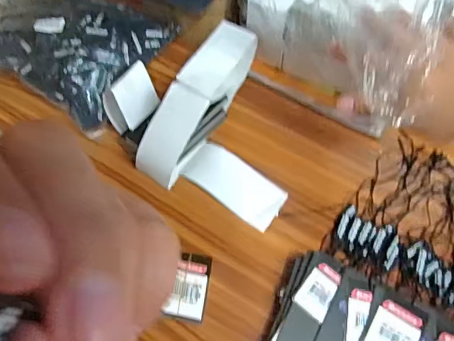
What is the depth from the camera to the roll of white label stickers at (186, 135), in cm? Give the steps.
Edges: (245, 28), (246, 223)
Physical size parallel to the image plane ~ 19.8 cm
Apparent size = sqrt((246 - 245)**2 + (223 - 28)**2) = 195 px
Focal length ~ 430 px
Distance = focal length * physical size / apparent size = 430 * 19.8 / 195 = 43.7 cm
